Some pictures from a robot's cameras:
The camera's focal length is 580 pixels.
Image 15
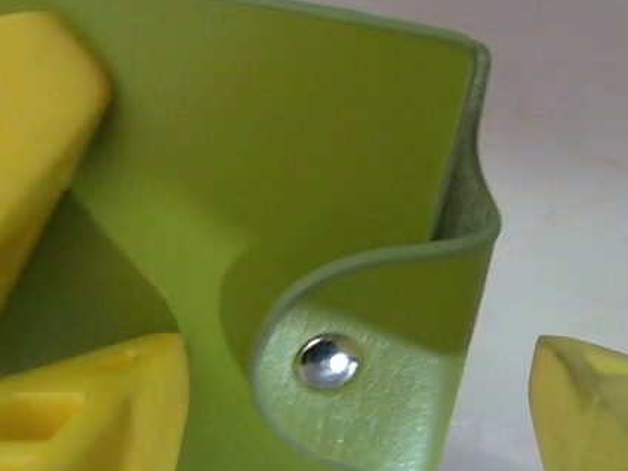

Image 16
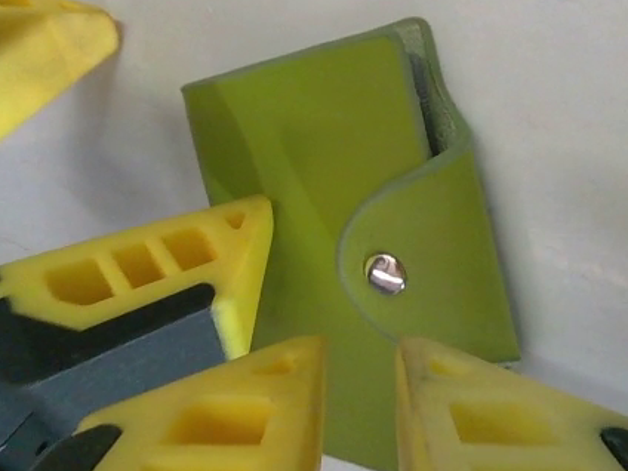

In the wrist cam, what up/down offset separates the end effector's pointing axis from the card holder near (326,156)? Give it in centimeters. Up: 1.2 cm.
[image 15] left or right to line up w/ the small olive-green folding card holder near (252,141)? Left.
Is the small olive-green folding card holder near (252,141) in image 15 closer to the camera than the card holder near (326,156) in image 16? Yes.
